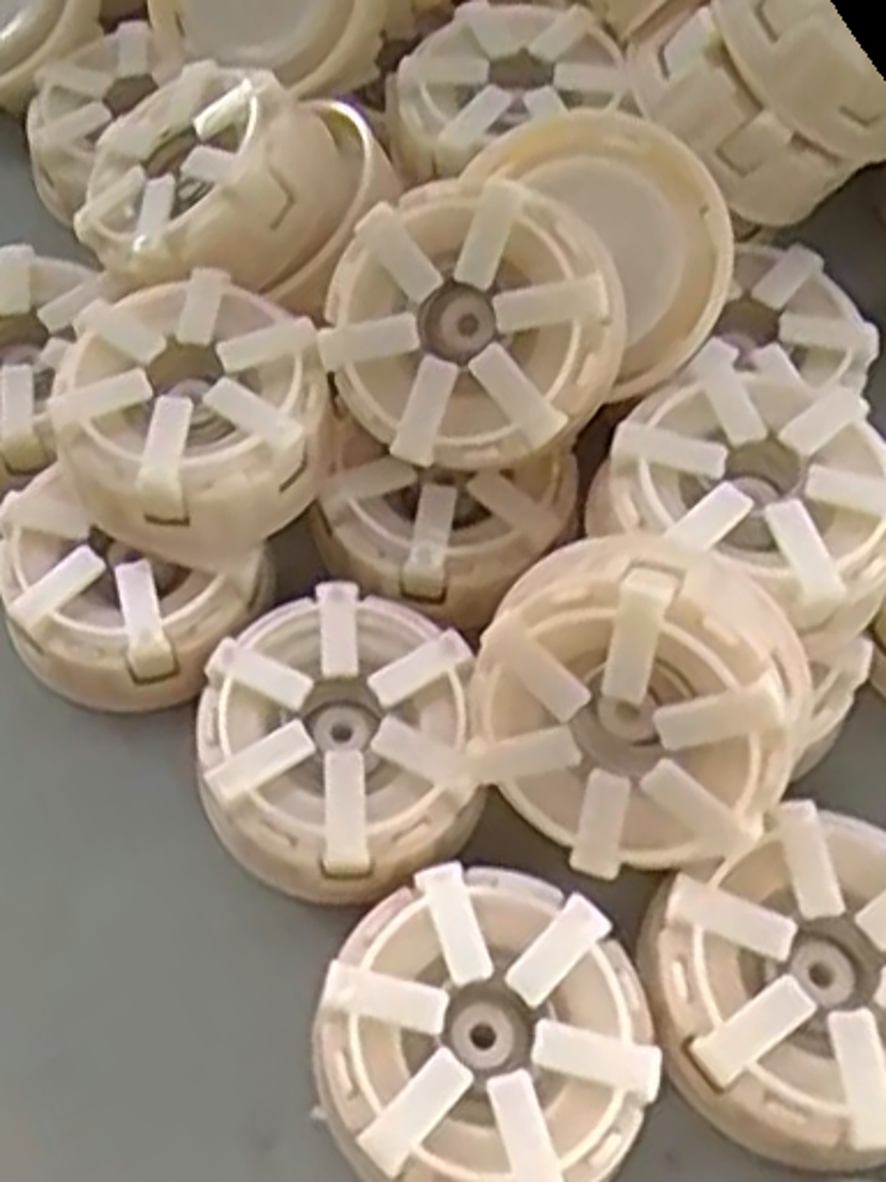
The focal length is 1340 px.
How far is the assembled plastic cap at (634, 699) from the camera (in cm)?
25.6
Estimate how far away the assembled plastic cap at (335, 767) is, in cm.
28.7
